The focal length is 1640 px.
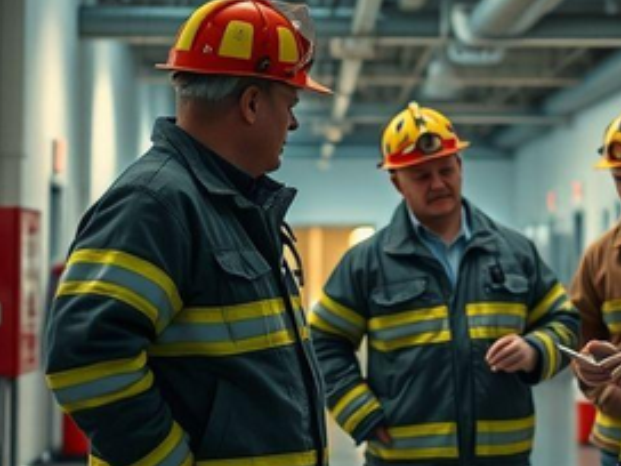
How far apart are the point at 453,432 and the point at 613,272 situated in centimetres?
101

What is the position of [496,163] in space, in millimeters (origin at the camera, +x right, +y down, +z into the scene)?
(3414, -1283, 29949)

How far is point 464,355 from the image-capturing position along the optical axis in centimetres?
442

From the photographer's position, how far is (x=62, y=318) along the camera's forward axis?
2660 mm

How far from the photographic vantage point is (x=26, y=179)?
10430 millimetres

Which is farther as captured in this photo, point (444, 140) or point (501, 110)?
point (501, 110)

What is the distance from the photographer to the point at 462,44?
14604 millimetres

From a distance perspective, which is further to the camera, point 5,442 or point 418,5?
point 418,5

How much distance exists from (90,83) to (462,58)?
3.51m

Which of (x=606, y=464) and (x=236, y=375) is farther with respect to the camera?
(x=606, y=464)

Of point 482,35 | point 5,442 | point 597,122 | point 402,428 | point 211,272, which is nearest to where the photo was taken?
point 211,272

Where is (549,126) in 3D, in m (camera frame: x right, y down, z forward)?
(3.60, -1.61, 24.55)

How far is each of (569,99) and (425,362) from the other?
16.3 metres

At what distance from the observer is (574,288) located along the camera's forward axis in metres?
5.23

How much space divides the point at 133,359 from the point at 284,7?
2.52ft

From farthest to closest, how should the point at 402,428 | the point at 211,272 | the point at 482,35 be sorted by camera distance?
the point at 482,35 > the point at 402,428 > the point at 211,272

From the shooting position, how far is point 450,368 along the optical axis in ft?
14.4

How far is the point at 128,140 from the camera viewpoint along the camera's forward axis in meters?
17.1

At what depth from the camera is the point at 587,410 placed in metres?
12.9

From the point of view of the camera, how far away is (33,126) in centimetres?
1073

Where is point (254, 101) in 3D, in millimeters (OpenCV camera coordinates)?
(-99, -235, 2958)

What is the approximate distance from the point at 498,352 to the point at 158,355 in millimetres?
1573

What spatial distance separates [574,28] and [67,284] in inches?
454
